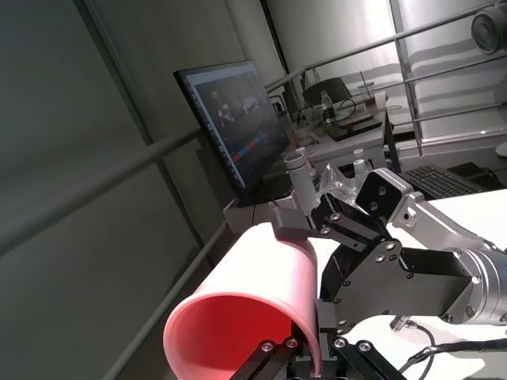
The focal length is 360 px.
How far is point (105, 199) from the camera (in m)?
1.060
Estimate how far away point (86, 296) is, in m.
0.932
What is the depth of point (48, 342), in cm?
81.4
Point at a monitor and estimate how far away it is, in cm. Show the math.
Pixel: (227, 99)
Opposite edges: (211, 66), (266, 169)
Span in the image = sqrt((266 - 211)^2 + (169 - 66)^2) = 117 px
Real span ≈ 36.8 cm
Distance = focal length * real span / span in the image = 360 * 36.8 / 117 = 113.2 cm
